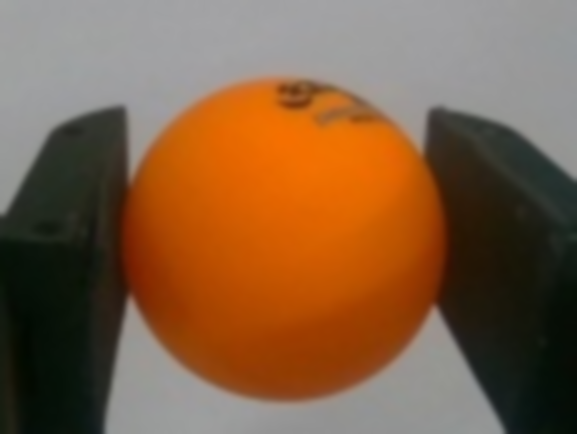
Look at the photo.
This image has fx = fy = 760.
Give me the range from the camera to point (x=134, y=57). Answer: 277 mm
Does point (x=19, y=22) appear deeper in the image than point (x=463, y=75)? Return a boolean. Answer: False
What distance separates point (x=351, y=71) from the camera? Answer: 299 mm
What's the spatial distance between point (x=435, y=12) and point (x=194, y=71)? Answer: 112 mm
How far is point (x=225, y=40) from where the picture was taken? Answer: 291 mm
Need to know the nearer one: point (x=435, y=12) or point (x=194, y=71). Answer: Point (x=194, y=71)
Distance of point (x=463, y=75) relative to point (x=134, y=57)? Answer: 133 mm
